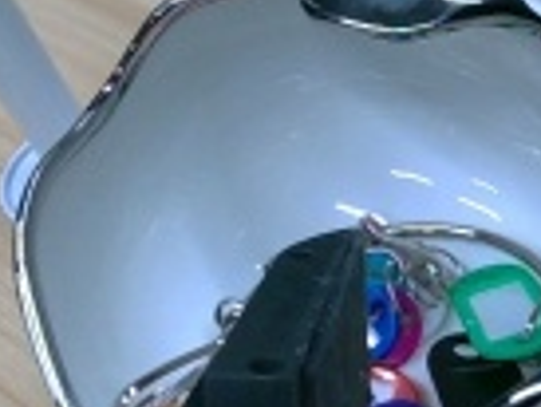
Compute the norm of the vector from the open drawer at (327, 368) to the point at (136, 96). No open drawer visible
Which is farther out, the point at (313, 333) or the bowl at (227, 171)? The bowl at (227, 171)
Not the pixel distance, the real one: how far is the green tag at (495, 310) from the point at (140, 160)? 93 millimeters
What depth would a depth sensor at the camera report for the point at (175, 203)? 223 millimeters
